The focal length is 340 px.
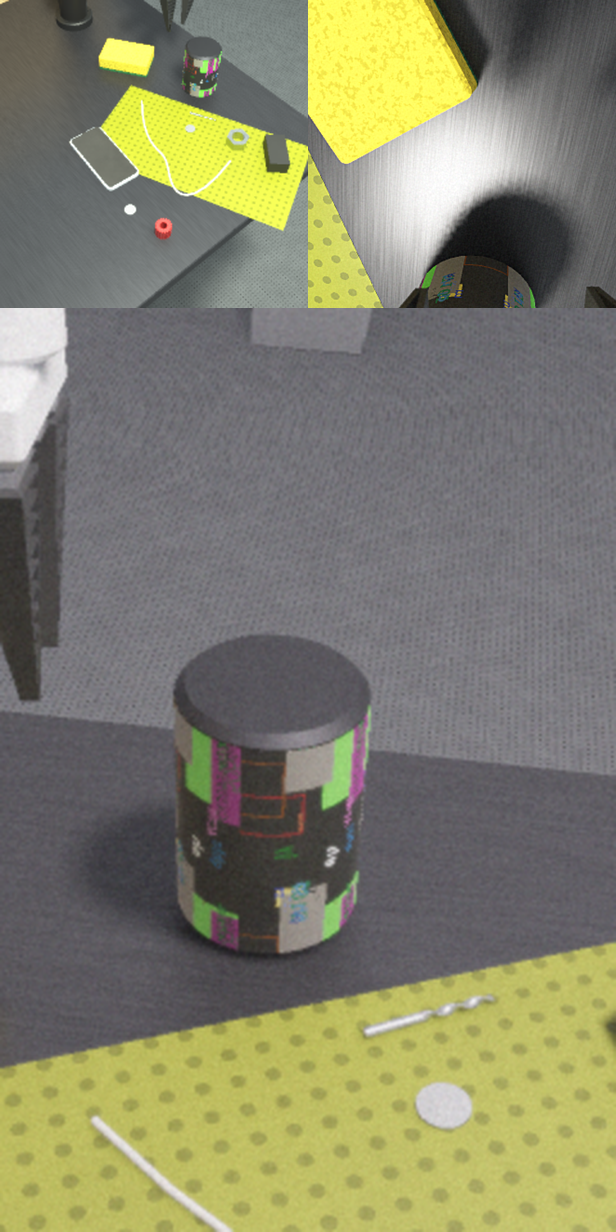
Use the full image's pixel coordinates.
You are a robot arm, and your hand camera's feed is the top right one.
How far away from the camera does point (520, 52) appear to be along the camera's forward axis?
164 mm

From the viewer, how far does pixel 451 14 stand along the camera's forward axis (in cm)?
16.3

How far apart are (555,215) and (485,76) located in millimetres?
86

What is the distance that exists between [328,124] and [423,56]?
53 mm

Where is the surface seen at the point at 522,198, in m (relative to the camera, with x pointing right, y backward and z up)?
(0.034, -0.188, -0.025)

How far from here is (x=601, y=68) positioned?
16.1cm

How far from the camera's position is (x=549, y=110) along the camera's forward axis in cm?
17.1

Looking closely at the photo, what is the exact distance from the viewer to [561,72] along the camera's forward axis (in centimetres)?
16.4

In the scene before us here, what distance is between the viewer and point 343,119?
0.496 feet

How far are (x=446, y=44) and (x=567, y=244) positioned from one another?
13.0 centimetres

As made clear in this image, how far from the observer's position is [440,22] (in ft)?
0.476

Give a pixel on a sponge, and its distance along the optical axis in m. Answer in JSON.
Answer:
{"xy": [345, 29], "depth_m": 0.139}

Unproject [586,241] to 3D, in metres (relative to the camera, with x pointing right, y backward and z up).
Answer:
(0.071, -0.190, -0.050)

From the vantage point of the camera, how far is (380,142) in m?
0.152
